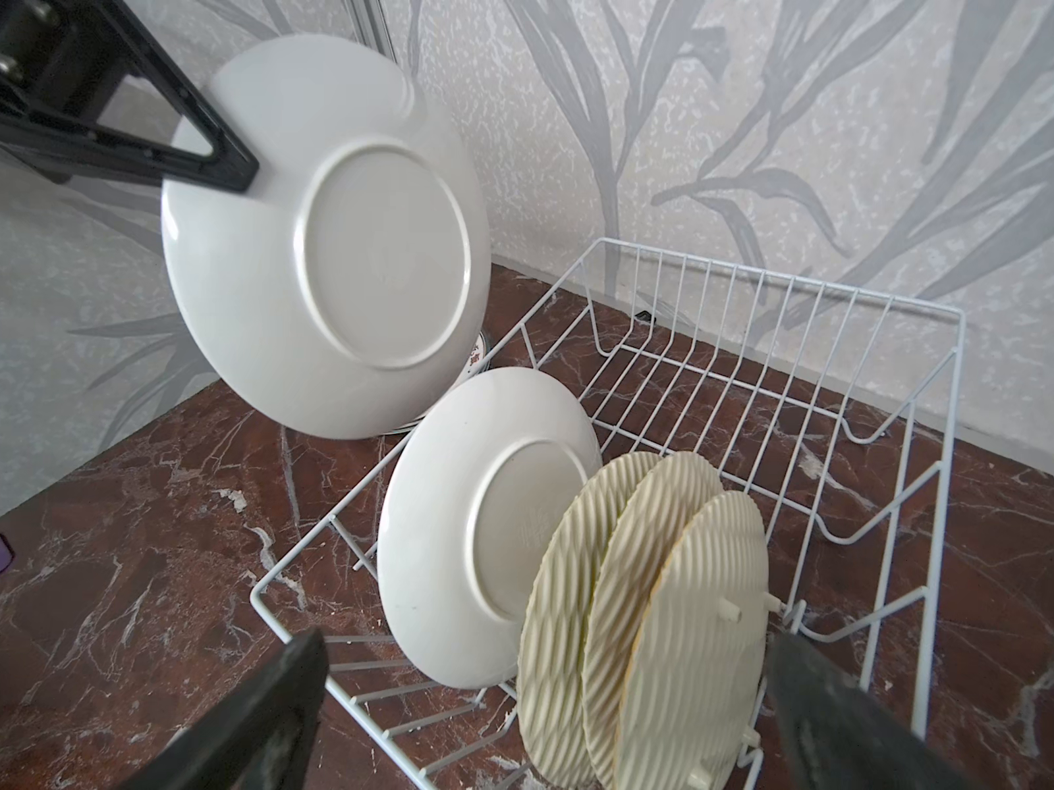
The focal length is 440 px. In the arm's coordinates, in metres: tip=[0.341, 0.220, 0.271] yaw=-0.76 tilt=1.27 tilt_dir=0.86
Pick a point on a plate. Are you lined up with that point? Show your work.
Plate: at (554, 629)
Spot straight below the gripper: (584, 770)
Offset right in the picture ≈ -0.011 m
Offset up in the picture ≈ 0.046 m
Picture right, in the arm's axes = (cos(yaw), sin(yaw)) = (cos(-0.76), sin(-0.76)) = (0.725, -0.689)
Picture up, in the arm's axes = (-sin(yaw), cos(yaw)) = (0.689, 0.725)
Move = offset right × picture right + offset up × picture up = -0.011 × (0.725, -0.689) + 0.046 × (0.689, 0.725) = (0.024, 0.041) m
New position = tip + move = (0.341, 0.220) + (0.024, 0.041) = (0.365, 0.261) m
Distance to move = √(0.024² + 0.041²) = 0.048 m
Lined up (within 0.02 m)? 0.048 ≥ 0.02, so no
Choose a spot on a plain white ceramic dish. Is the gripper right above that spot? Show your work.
Plain white ceramic dish: at (330, 272)
Spot straight below the gripper: (584, 770)
Offset right in the picture ≈ -0.097 m
Offset up in the picture ≈ 0.145 m
Picture right, in the arm's axes = (cos(yaw), sin(yaw)) = (cos(-0.76), sin(-0.76)) = (0.725, -0.689)
Picture up, in the arm's axes = (-sin(yaw), cos(yaw)) = (0.689, 0.725)
Move = offset right × picture right + offset up × picture up = -0.097 × (0.725, -0.689) + 0.145 × (0.689, 0.725) = (0.030, 0.172) m
New position = tip + move = (0.341, 0.220) + (0.030, 0.172) = (0.371, 0.392) m
Distance to move = √(0.030² + 0.172²) = 0.175 m
Lined up (within 0.02 m)? 0.175 ≥ 0.02, so no
